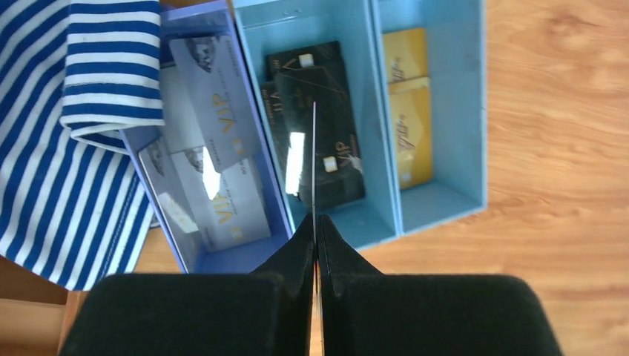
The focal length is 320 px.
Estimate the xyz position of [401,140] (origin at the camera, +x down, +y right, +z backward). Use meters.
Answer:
(-0.035, 0.070, -0.274)

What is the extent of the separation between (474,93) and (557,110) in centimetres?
16.8

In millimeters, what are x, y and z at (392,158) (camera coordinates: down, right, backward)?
(-15, 47, -210)

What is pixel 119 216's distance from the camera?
0.20 metres

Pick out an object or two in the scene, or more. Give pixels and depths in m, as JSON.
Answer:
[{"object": "credit card", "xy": [328, 126], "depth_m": 0.246}]

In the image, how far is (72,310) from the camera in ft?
0.71

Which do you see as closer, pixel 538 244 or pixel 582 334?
pixel 538 244

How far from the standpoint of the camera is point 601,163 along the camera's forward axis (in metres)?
0.35

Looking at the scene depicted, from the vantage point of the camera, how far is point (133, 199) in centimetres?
20.6

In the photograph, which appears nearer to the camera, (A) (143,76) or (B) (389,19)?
(A) (143,76)

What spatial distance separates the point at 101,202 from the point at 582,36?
429mm

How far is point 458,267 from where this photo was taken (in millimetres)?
349

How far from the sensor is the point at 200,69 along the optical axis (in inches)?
8.08

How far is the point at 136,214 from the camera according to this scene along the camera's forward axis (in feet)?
0.68

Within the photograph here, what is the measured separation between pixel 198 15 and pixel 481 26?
0.17 meters

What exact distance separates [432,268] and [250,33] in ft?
0.94

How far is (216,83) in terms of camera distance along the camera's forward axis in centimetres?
21.6

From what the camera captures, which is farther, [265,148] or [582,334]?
[582,334]
